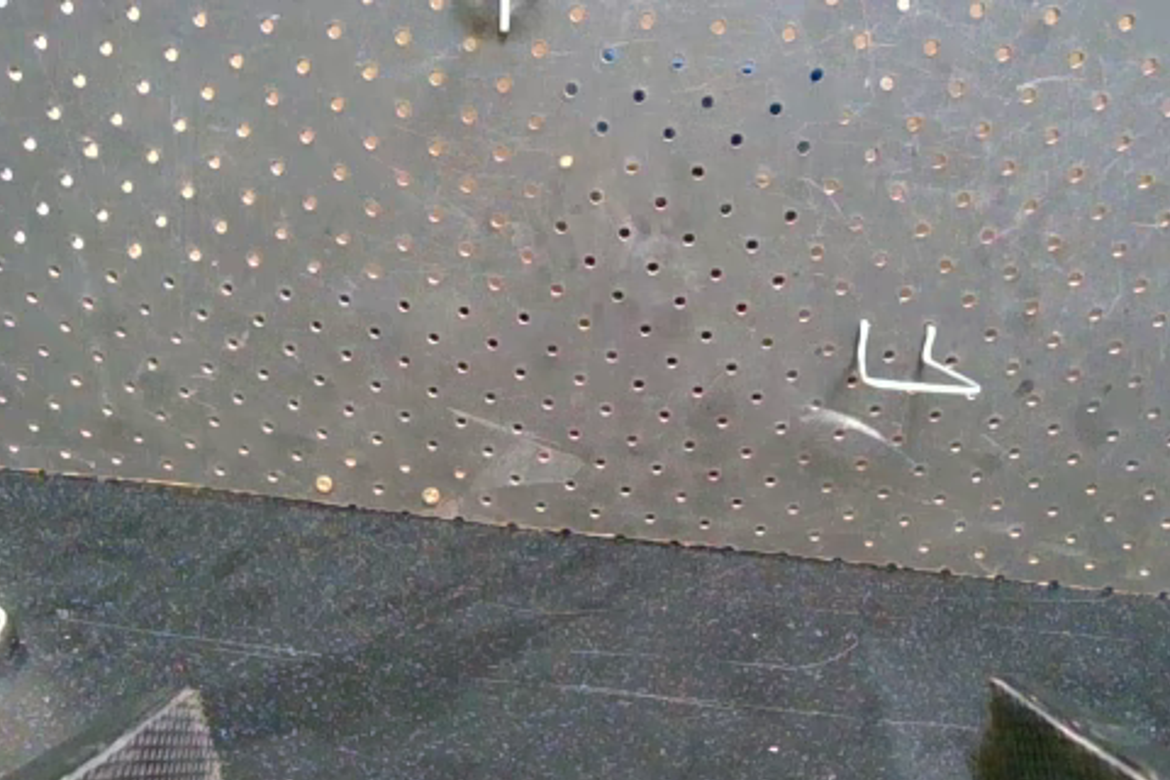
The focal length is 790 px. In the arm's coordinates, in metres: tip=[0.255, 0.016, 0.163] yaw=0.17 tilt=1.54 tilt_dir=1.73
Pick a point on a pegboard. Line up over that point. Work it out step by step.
Pegboard: pixel (359, 254)
Spot straight below the gripper: below the image
Error right in the image ≈ -0.104 m
Error up in the image ≈ 0.254 m
Image right, in the arm's axes = (cos(yaw), sin(yaw)) = (cos(0.17), sin(0.17)) = (0.986, 0.169)
Image up, in the arm's axes = (-sin(yaw), cos(yaw)) = (-0.169, 0.986)
Move = error right * image right + error up * image up = -0.104 * (0.986, 0.169) + 0.254 * (-0.169, 0.986) = (-0.145, 0.233) m
New position = tip + move = (0.255, 0.016) + (-0.145, 0.233) = (0.110, 0.249) m
Distance to move = sqrt((-0.145)^2 + 0.233^2) = 0.274 m
Already lined up (within 0.02 m)? 0.274 >= 0.02, so no
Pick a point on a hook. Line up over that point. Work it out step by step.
Hook: pixel (966, 388)
Spot straight below the gripper: below the image
Error right in the image ≈ 0.155 m
Error up in the image ≈ 0.243 m
Image right, in the arm's axes = (cos(yaw), sin(yaw)) = (cos(0.17), sin(0.17)) = (0.986, 0.169)
Image up, in the arm's axes = (-sin(yaw), cos(yaw)) = (-0.169, 0.986)
Move = error right * image right + error up * image up = 0.155 * (0.986, 0.169) + 0.243 * (-0.169, 0.986) = (0.112, 0.266) m
New position = tip + move = (0.255, 0.016) + (0.112, 0.266) = (0.367, 0.282) m
Distance to move = sqrt(0.112^2 + 0.266^2) = 0.289 m
Already lined up (within 0.02 m)? 0.289 >= 0.02, so no
